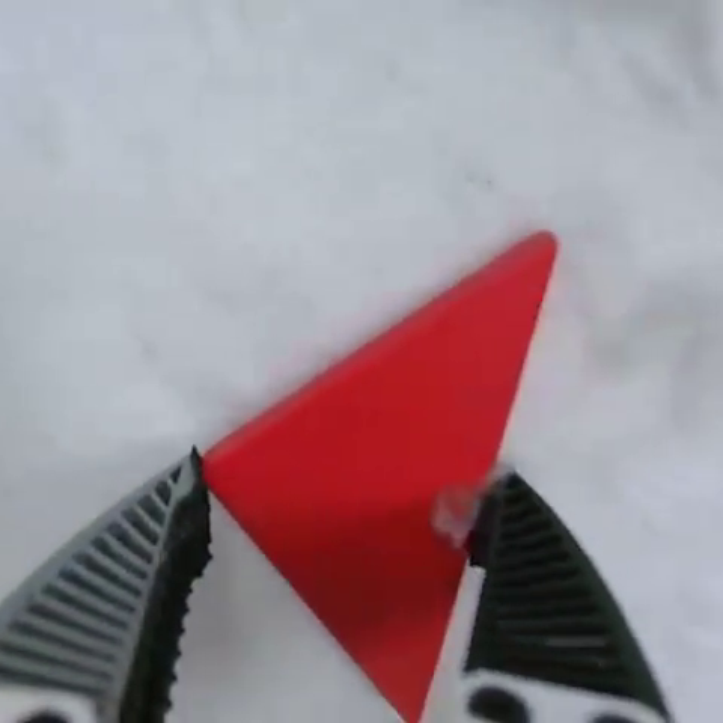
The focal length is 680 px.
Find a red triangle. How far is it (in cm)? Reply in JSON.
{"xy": [330, 478], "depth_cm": 11.7}
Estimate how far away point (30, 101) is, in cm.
10.3
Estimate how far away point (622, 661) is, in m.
0.083
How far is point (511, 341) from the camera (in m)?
0.109
